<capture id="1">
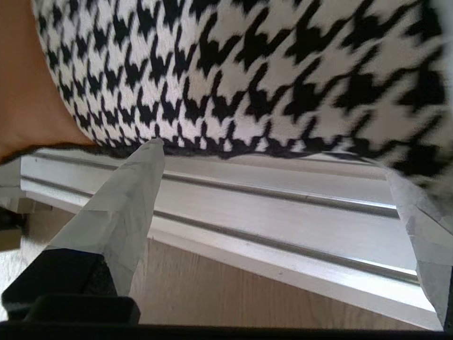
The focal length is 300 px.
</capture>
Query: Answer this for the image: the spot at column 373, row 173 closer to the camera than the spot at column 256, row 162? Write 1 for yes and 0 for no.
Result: 1
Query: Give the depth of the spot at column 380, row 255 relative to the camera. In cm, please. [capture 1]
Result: 21.2cm
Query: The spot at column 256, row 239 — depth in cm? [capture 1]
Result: 27.1cm
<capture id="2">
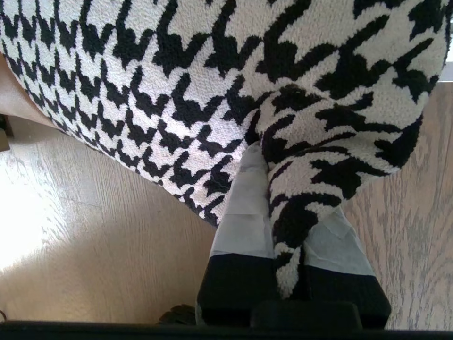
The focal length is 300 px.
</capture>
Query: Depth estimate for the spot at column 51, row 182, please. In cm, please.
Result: 64.6cm
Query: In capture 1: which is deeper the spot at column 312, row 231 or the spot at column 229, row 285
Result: the spot at column 229, row 285
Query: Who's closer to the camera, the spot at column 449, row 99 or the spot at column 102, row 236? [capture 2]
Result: the spot at column 449, row 99
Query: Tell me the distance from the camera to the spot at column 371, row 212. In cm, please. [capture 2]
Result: 32.8cm
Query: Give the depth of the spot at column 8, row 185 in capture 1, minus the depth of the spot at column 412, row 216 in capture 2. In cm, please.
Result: 23.2cm
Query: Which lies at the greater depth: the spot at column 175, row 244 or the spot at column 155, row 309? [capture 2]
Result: the spot at column 155, row 309
